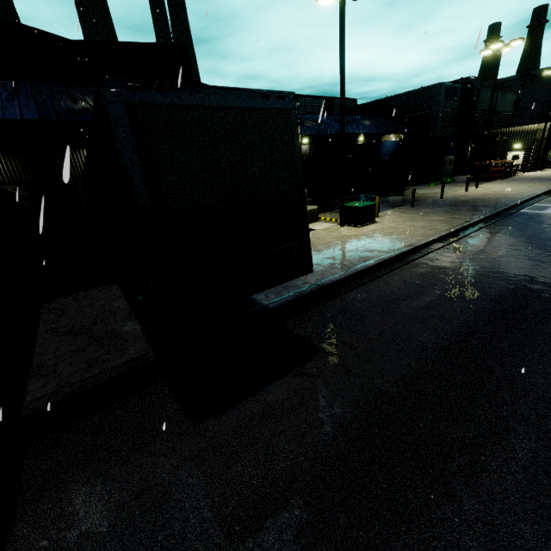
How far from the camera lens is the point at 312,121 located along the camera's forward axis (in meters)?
27.1

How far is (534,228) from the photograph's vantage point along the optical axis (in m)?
12.3

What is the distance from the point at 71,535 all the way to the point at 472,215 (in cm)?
1800

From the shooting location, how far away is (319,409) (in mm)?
4367

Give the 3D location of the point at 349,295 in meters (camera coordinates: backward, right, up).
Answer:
(-7.88, 2.10, -0.58)

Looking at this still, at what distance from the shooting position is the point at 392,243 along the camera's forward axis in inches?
442

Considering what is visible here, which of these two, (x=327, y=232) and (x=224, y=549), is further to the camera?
(x=327, y=232)

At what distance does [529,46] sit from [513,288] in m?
83.6

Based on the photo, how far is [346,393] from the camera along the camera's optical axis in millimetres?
4609

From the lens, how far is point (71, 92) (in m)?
12.7

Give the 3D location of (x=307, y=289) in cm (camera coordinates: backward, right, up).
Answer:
(-781, 92, -40)

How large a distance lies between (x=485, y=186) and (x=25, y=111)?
30.8m

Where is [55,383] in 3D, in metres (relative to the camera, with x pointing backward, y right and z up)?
(-5.09, -4.07, -2.00)

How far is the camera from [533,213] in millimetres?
14703

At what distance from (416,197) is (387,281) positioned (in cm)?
1755

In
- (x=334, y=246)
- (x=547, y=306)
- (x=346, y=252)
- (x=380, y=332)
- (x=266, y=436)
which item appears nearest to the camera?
(x=266, y=436)

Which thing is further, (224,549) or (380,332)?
(380,332)

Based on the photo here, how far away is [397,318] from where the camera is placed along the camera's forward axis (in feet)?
21.6

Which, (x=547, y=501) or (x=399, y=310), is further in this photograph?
(x=399, y=310)

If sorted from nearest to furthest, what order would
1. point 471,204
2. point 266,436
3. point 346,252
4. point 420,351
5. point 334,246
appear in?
1. point 266,436
2. point 420,351
3. point 346,252
4. point 334,246
5. point 471,204

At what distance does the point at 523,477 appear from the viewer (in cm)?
323

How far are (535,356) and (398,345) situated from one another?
2.31m

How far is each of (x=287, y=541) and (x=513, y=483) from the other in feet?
8.78
